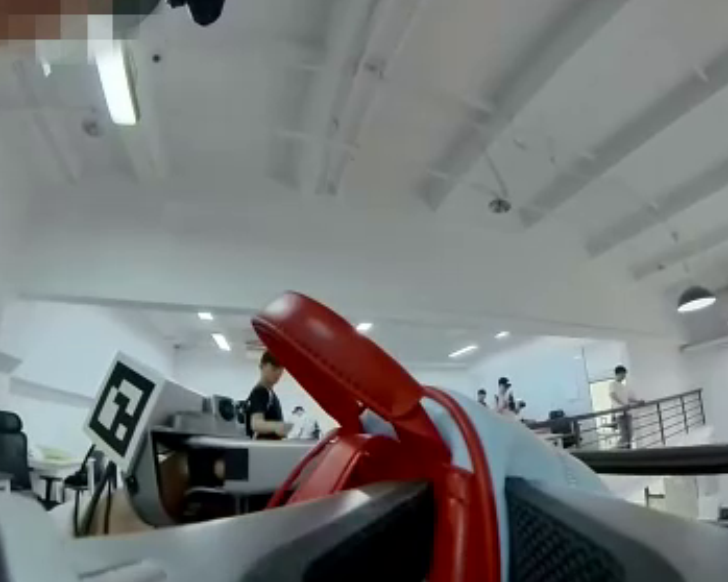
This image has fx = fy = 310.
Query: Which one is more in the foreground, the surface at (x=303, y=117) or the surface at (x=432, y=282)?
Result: Of the surface at (x=303, y=117) and the surface at (x=432, y=282), the camera is closer to the surface at (x=303, y=117).
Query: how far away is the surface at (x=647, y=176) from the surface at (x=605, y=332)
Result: Going straight from the surface at (x=605, y=332) to the surface at (x=647, y=176) covers 2.72 m.
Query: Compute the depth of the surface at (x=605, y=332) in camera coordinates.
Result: In camera coordinates, the surface at (x=605, y=332) has a depth of 4.26 m.
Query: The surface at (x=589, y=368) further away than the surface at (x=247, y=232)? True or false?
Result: True
